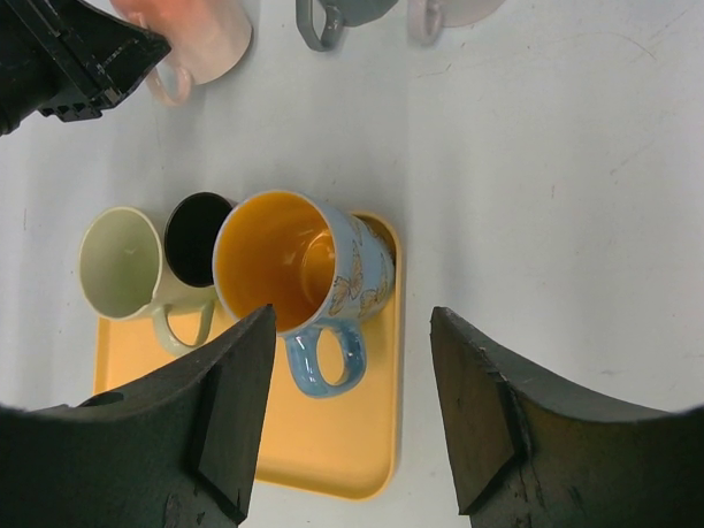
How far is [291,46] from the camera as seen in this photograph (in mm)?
408

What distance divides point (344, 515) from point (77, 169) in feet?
1.473

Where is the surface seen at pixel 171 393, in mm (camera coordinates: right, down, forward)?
(-31, 23, 78)

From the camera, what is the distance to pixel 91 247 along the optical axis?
35.9 centimetres

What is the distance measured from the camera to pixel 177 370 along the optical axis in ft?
0.302

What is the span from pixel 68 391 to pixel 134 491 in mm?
503

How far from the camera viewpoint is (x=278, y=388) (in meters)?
0.380

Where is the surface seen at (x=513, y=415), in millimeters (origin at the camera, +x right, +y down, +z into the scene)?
(26, 25, 72)

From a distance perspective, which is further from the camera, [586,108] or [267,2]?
[267,2]

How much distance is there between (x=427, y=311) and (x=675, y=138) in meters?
0.202

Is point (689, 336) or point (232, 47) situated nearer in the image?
point (689, 336)

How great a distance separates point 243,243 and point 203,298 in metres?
0.112

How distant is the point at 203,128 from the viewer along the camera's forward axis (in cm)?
43.7

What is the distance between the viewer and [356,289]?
27.1cm

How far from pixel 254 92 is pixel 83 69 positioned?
0.514ft

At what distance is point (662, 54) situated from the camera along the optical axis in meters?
0.298

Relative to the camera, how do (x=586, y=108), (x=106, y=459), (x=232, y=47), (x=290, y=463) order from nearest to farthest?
(x=106, y=459)
(x=586, y=108)
(x=290, y=463)
(x=232, y=47)

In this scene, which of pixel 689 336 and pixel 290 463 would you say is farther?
pixel 290 463

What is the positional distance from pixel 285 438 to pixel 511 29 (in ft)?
1.213

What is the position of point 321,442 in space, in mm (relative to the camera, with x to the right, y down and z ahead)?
(-25, 144, 361)

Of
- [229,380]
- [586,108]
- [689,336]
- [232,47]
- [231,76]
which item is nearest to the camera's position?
[229,380]

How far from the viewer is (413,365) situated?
0.342m

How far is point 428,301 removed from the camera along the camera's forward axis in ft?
1.123
